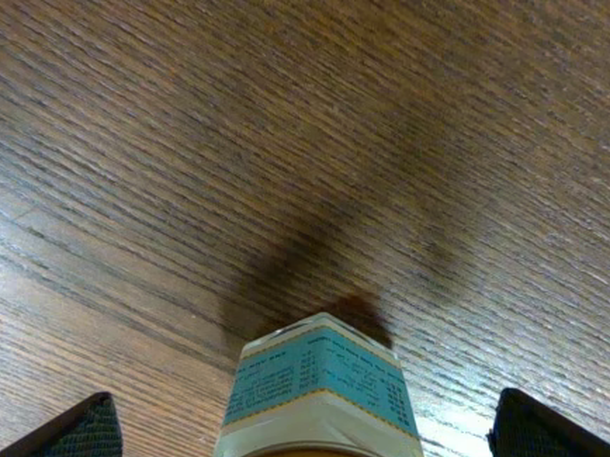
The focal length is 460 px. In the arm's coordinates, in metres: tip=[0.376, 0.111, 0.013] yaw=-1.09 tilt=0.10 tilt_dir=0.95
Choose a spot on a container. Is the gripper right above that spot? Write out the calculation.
Container: pixel (319, 433)
Where the gripper would land: (310, 352)
Gap right in the picture ≈ 0.004 m
Gap up in the picture ≈ 0.012 m (as if seen from straight overhead; perspective puts the point's pixel below the landing spot)
Picture right, in the arm's axes = (cos(yaw), sin(yaw)) = (cos(-1.09), sin(-1.09)) = (0.462, -0.887)
Picture up, in the arm's axes = (-sin(yaw), cos(yaw)) = (0.887, 0.462)
Move = gap right × picture right + gap up × picture up = 0.004 × (0.462, -0.887) + 0.012 × (0.887, 0.462) = (0.012, 0.002) m
Target = tip + move = (0.376, 0.111) + (0.012, 0.002) = (0.388, 0.113) m
Distance to move = √(0.012² + 0.002²) = 0.012 m
Lined up (within 0.02 m)? 0.012 < 0.02, so yes
